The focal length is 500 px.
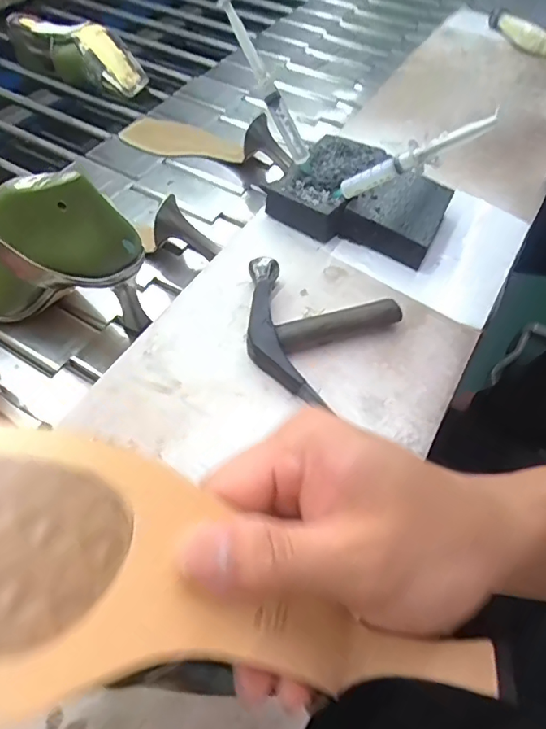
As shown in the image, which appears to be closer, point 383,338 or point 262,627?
point 262,627

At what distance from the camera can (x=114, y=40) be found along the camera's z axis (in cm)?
77.8

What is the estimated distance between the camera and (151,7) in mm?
1017

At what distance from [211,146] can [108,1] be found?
1.933 ft

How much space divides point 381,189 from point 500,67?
1.112 feet

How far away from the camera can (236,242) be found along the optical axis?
0.516 metres

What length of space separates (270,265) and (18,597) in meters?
0.349

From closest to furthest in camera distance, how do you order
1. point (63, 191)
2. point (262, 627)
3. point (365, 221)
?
1. point (262, 627)
2. point (63, 191)
3. point (365, 221)

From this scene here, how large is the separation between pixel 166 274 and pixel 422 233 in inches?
11.06

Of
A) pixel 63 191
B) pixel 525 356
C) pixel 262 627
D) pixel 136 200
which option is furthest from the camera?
pixel 525 356

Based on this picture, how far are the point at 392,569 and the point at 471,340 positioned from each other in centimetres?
31.7

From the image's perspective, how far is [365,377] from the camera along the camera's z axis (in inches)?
15.92

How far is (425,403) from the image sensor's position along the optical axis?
1.302 feet

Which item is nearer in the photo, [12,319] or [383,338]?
[383,338]

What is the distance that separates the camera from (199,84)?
32.35 inches

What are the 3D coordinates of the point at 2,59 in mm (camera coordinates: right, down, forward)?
(-459, -516, 848)

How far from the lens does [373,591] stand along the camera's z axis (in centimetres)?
16.1

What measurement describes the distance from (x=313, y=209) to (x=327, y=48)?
2.138 ft

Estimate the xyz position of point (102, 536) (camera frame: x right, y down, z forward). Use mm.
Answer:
(-53, 53, 155)

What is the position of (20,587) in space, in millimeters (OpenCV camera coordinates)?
(-69, 61, 137)

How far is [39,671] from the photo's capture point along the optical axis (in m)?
0.132

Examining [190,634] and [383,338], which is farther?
[383,338]

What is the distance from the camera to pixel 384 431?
1.248 feet
